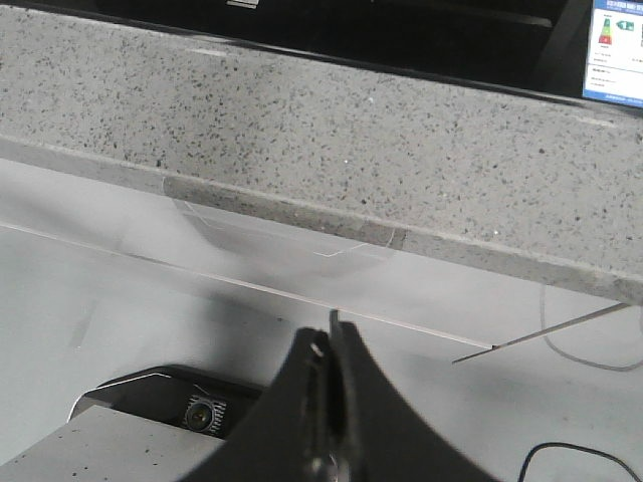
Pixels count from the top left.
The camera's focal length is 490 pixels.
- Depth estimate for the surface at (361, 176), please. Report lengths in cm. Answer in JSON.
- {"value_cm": 25.9}
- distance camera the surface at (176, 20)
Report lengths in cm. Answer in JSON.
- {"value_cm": 29.3}
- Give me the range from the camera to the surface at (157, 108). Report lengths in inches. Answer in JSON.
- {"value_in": 11.0}
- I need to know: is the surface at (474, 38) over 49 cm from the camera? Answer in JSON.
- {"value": false}
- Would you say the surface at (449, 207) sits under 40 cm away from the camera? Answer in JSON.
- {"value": true}
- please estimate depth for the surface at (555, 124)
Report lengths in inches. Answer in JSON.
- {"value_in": 10.3}
